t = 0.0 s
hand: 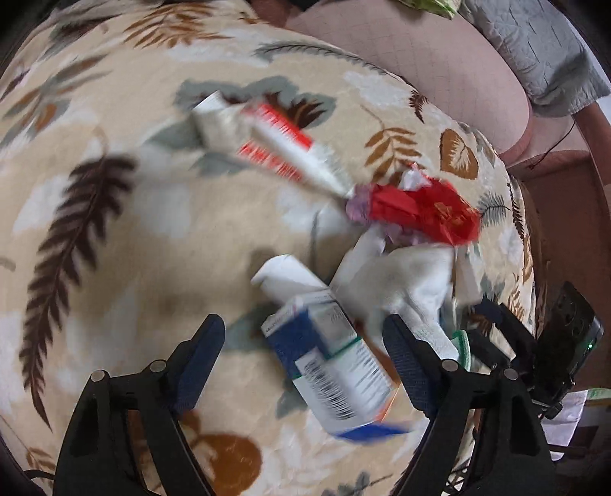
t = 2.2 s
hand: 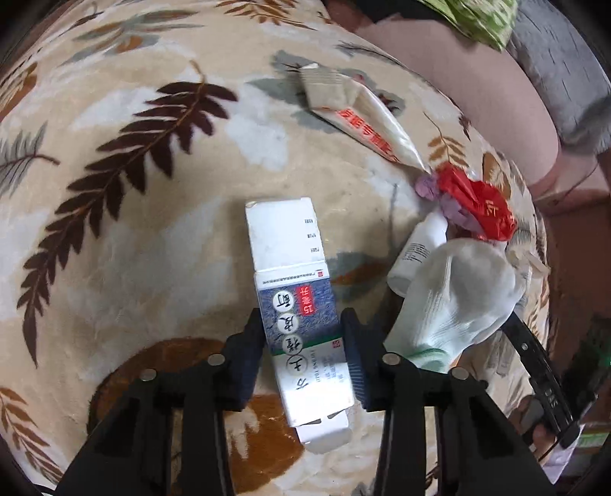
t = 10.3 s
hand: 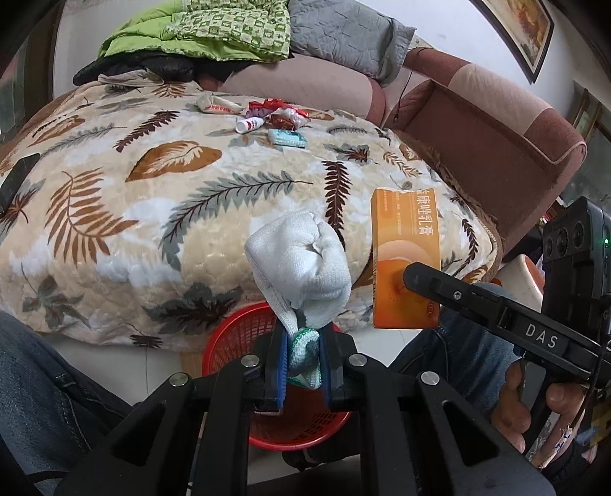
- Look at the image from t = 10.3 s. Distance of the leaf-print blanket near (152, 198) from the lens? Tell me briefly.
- Roughly 24.0 centimetres from the viewpoint.
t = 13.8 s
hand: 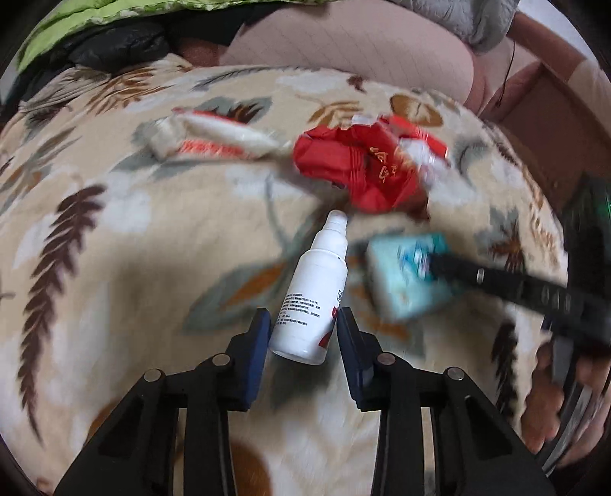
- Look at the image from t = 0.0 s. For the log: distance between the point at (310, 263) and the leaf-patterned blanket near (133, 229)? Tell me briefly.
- ~12.7 centimetres
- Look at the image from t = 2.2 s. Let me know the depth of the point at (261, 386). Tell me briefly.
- 11.3 centimetres, roughly.
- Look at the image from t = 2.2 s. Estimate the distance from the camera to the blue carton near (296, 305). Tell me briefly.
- The camera is 10.0 centimetres from the blue carton near (296, 305).
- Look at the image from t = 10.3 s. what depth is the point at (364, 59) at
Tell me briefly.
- Looks like 76.6 centimetres.
